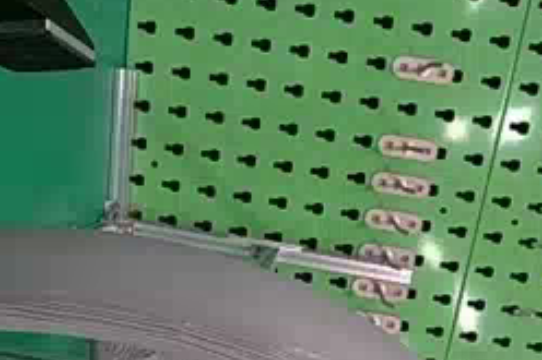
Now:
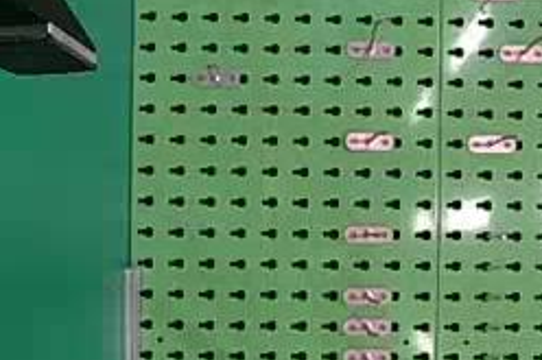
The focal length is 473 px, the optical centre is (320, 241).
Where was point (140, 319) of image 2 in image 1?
[133, 136]
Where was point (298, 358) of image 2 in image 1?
[313, 210]
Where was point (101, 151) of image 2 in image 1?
out of view
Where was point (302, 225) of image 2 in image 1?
[342, 44]
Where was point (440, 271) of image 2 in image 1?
[502, 130]
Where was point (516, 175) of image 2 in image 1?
out of view
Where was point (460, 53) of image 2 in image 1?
out of view
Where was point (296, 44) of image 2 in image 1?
out of view
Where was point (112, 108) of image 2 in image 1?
out of view
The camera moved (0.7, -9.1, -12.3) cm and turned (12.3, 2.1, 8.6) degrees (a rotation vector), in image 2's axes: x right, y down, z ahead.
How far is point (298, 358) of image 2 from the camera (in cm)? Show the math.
Match in image 1: (313, 210)
Lens distortion: small
Corrected for the turn = (313, 210) rotated by (-12.3, -2.1, -8.6) degrees = (299, 315)
Parallax in y = 315 - 358 = -43 px
Pixels from centre = 315 - 241 = 74 px
Depth = (focal length * move down - pixels from centre * move ahead) / parallax = (473 * (-9.1) - 74 * (-12.3)) / (-43) = (-4304.3 - (-910.2)) / (-43) = -3394.1 / (-43) = 78.9 cm
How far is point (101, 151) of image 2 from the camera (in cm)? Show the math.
Match in image 1: out of view, so can't triangulate
Depth by eye ~ 65.1 cm
